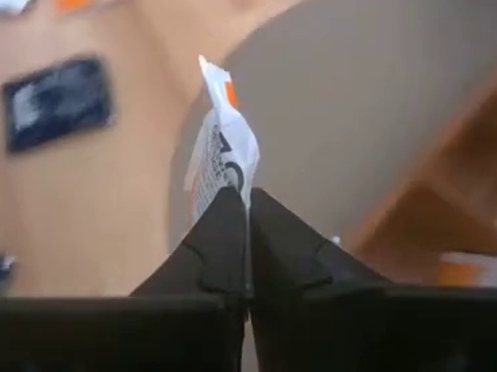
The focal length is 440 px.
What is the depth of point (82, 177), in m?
0.273
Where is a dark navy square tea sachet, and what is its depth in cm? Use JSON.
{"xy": [58, 104], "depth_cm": 29.9}
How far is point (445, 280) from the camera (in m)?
0.198
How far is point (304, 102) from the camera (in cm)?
29.0
